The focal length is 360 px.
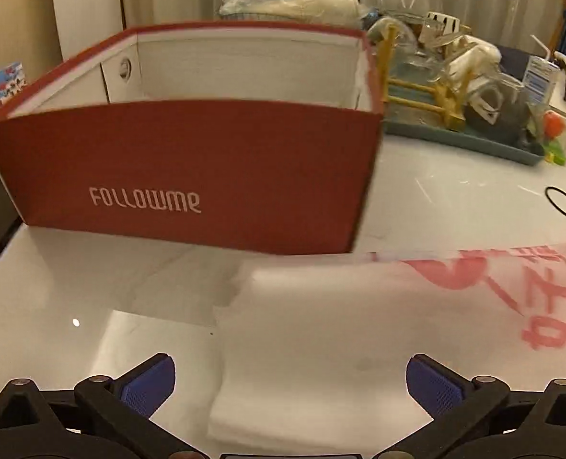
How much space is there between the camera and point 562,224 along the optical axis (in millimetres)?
251

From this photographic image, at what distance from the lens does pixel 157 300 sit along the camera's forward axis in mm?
174

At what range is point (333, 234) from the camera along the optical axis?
0.597 feet

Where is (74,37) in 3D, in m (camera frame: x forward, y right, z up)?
(1.444, -1.081, 1.042)

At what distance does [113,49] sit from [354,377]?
0.358 meters

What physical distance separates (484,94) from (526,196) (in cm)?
14.9

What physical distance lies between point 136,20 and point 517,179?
219.8cm

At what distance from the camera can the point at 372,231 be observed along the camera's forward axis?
22.0 cm

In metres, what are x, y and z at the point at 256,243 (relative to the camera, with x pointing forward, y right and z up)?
(0.195, -0.014, -0.008)

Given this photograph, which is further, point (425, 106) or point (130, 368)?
point (425, 106)

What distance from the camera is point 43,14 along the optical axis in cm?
138.7

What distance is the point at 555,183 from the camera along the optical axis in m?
0.304

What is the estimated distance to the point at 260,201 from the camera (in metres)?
0.174

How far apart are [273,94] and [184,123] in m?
0.241

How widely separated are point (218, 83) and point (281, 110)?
0.266 metres

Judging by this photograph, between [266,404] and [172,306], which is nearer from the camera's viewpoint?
[266,404]

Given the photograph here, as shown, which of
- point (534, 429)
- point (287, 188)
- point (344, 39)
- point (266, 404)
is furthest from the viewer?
point (344, 39)

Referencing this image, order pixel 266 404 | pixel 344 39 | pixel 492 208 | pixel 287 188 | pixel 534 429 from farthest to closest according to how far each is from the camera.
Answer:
pixel 344 39, pixel 492 208, pixel 287 188, pixel 266 404, pixel 534 429

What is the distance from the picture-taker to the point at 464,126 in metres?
0.345

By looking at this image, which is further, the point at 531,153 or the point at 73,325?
the point at 531,153

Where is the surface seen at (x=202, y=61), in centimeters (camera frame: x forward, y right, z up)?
(35.8, -8.9, 18.7)

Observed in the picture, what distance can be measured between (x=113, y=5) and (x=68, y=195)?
2036mm

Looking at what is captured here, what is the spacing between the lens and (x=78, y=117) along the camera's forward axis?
150 mm
